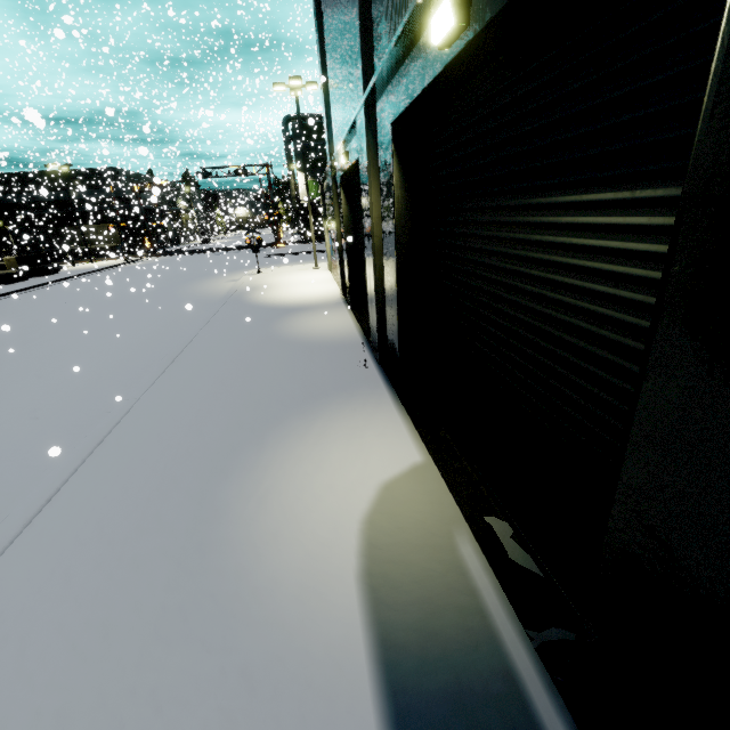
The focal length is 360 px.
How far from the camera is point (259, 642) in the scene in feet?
9.66

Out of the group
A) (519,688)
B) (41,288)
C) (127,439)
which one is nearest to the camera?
(519,688)

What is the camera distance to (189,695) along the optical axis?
2.65 meters

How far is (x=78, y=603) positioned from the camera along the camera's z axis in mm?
3361

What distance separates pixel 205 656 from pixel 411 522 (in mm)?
2147

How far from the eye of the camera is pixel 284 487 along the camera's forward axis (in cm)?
462

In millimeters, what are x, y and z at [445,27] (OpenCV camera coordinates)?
(660, -2765, 2994)

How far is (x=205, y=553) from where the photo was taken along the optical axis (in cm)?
379

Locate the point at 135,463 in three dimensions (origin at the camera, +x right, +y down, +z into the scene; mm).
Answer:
(-3365, 1444, 5344)

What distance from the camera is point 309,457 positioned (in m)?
5.16

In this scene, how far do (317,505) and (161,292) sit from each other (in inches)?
823

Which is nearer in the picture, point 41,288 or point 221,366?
point 221,366

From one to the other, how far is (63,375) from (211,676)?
9943 millimetres

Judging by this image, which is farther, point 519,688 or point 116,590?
point 116,590

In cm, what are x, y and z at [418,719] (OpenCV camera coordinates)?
(35, 236, 244)

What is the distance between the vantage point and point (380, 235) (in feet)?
23.2

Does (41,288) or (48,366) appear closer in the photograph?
(48,366)

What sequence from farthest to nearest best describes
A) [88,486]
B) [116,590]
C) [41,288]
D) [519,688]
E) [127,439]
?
[41,288] > [127,439] > [88,486] > [116,590] > [519,688]

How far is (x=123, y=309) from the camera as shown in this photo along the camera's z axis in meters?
17.2

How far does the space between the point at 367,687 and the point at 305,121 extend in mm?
60062

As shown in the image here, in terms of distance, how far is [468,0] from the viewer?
2.84 meters

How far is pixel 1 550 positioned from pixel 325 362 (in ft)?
19.2

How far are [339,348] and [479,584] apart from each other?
6.73m
